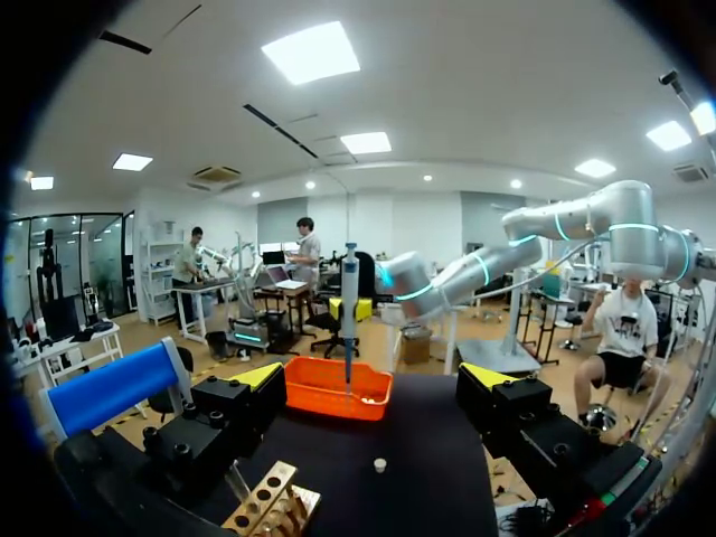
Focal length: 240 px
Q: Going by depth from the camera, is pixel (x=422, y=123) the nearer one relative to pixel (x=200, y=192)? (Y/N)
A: Y.
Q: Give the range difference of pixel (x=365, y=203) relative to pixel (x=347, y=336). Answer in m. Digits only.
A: 4.83
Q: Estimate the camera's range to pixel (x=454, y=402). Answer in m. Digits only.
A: 0.56
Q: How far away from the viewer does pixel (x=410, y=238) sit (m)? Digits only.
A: 5.23
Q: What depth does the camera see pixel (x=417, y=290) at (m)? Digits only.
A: 0.59
